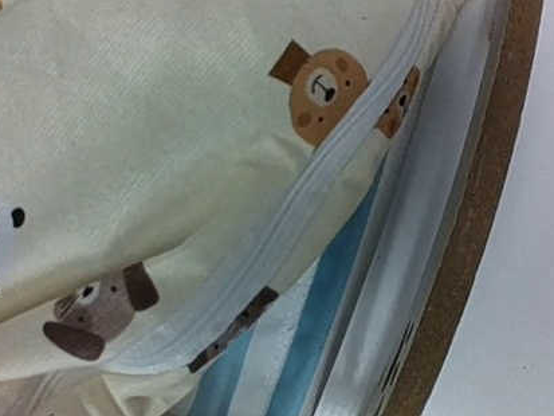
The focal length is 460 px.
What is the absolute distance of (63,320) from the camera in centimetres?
9.9

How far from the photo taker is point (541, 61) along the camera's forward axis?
28.0 cm

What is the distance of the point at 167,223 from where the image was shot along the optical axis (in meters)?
0.112

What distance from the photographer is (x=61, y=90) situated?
0.105 m

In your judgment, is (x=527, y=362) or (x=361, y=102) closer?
(x=361, y=102)

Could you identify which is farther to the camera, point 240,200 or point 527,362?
point 527,362

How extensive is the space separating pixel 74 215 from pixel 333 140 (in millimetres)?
71

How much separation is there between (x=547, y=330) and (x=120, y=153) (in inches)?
10.82

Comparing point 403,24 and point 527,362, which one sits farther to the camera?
point 527,362

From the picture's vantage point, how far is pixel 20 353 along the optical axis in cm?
9.7

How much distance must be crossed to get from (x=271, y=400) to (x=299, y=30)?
0.167 metres

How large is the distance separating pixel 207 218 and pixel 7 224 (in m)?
0.053

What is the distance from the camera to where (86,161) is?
0.351 ft

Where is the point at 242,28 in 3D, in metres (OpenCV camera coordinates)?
(-0.009, -0.045, 0.111)

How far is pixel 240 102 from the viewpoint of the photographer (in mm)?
113

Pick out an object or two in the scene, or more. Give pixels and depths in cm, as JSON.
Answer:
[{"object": "foot rail", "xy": [474, 211], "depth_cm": 14.2}]

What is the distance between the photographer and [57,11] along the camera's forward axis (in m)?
0.104

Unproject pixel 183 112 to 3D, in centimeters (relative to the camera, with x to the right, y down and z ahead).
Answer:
(-2.3, -2.4, 11.0)
